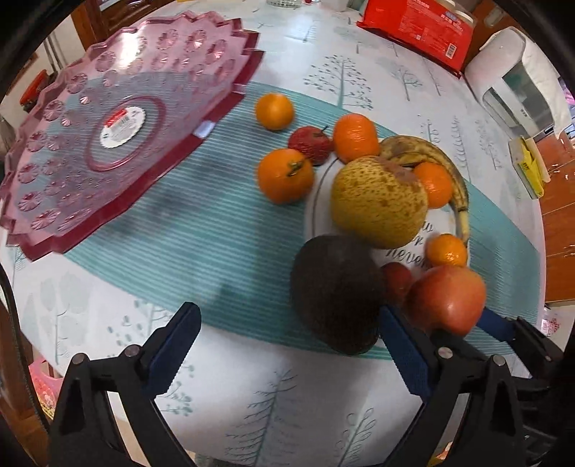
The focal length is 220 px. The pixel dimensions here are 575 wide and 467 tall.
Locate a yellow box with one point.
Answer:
(528,168)

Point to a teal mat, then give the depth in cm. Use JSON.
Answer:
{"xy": [179, 223], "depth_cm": 15.0}

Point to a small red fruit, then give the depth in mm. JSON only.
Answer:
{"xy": [310, 143], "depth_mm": 154}

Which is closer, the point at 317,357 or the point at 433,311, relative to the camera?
the point at 433,311

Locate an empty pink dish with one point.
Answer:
[107,125]

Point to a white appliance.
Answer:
[514, 86]

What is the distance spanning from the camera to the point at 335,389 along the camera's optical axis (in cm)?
14.5

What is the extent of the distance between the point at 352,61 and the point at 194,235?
1.018 ft

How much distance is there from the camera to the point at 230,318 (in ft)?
0.47

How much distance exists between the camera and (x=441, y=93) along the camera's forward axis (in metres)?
0.26

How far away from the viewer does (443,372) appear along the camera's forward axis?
0.05 metres

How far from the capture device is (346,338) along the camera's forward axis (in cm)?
11.2

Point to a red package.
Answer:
[417,32]

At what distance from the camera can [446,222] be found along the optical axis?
0.19 meters

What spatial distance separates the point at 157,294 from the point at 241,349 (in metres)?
0.07

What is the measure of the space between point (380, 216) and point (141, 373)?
14.0cm

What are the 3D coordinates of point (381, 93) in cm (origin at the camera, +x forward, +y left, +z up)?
(21.7, -12.3, 19.4)

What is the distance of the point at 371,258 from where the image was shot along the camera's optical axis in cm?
11.8

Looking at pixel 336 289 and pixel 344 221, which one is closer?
pixel 336 289

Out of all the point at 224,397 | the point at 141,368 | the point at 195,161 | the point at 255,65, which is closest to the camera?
the point at 141,368

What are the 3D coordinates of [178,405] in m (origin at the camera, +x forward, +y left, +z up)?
(0.123, 0.084, -0.126)

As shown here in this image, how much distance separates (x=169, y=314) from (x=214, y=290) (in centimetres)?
3.9

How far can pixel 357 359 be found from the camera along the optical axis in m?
0.15
